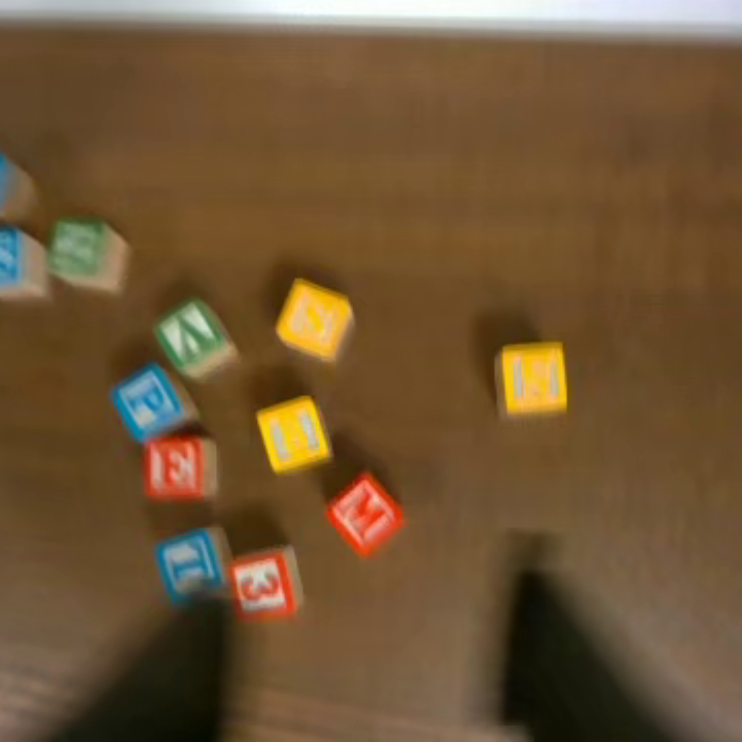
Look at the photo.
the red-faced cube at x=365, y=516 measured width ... 3.0 centimeters
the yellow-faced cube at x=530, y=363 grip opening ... 3.2 centimeters
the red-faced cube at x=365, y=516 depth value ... 33.5 centimeters
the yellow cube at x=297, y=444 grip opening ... 3.2 centimeters
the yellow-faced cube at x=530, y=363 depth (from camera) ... 33.5 centimeters
